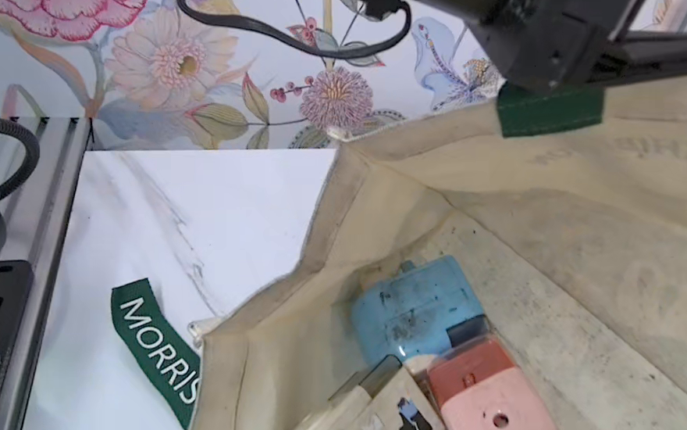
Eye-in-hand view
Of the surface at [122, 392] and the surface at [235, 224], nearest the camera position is the surface at [122, 392].
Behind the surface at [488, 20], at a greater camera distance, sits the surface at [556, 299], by 21.5 cm.
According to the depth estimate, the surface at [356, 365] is 36.2 cm from the camera.
